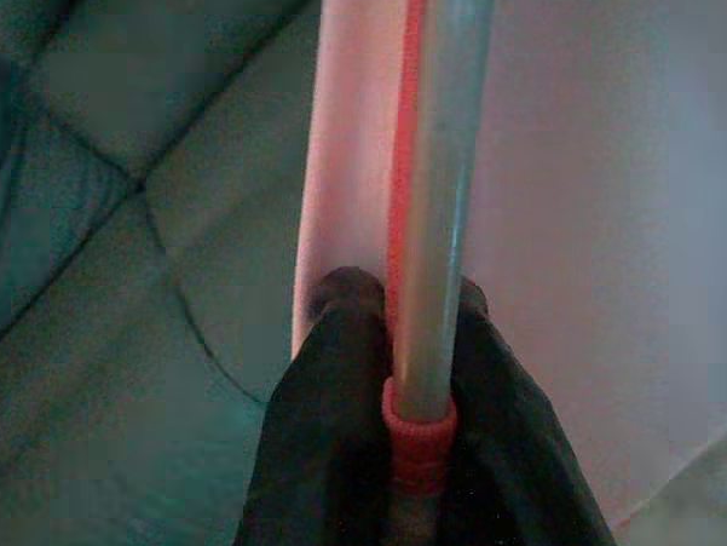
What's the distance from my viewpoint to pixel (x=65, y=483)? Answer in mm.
Pixel (x=65, y=483) sits about 492 millimetres away.
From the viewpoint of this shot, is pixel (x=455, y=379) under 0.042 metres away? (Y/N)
N
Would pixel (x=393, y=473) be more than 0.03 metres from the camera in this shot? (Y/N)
Y
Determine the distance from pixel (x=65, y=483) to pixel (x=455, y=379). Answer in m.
0.568 metres or so.
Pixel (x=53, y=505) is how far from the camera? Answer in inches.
It's 19.3 inches away.
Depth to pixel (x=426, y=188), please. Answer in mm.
The camera is 55 millimetres from pixel (x=426, y=188).
